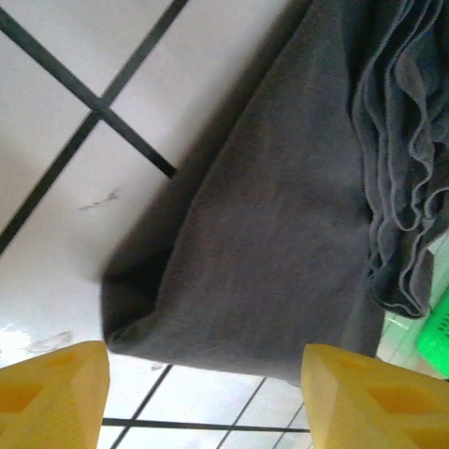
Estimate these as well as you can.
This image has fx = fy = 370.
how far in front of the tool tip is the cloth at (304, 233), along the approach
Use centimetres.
7.6 centimetres.
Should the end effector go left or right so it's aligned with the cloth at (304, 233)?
Right.
